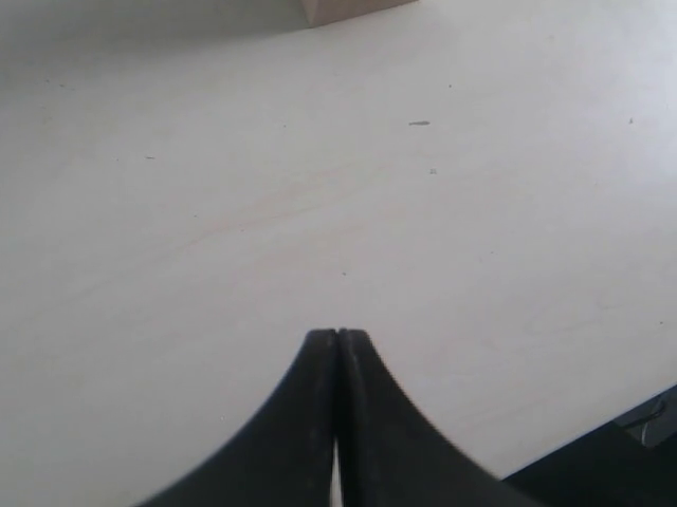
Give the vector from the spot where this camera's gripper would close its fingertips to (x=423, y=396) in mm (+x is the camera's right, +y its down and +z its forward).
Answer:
(49, 66, 186)

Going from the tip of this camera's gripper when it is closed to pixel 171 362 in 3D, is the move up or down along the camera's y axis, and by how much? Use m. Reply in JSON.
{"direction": "down", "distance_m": 0.041}

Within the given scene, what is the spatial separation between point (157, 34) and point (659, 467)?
524 mm

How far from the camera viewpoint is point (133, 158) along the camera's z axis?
0.298 meters

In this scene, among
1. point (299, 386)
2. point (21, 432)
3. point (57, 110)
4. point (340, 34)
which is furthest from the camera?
point (340, 34)

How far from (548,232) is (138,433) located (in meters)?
0.268

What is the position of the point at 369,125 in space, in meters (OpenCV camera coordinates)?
(0.020, -0.065, 0.325)

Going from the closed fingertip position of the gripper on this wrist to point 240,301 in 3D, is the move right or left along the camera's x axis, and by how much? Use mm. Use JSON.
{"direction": "left", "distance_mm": 56}

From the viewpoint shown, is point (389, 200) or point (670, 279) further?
point (670, 279)

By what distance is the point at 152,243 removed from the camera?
293 millimetres

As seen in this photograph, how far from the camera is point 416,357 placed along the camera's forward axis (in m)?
0.308

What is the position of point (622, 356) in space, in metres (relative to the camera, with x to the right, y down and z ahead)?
(0.179, 0.080, 0.330)

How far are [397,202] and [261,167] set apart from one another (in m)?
0.085

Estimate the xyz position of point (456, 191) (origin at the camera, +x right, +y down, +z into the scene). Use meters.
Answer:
(0.075, -0.024, 0.328)

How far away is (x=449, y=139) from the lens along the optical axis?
332mm

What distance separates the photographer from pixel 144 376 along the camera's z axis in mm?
282

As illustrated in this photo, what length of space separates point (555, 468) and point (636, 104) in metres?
0.267

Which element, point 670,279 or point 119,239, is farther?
point 670,279

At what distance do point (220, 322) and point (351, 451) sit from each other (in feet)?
0.736

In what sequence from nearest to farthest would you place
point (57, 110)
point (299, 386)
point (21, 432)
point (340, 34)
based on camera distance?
1. point (299, 386)
2. point (21, 432)
3. point (57, 110)
4. point (340, 34)

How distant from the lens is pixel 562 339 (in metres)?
0.325

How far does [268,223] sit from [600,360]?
222 mm

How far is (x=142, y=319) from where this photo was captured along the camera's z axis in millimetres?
286

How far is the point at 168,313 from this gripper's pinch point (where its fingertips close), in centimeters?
19.4

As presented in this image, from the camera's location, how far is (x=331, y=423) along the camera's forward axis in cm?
8.6

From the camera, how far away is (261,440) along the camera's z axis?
0.239 feet
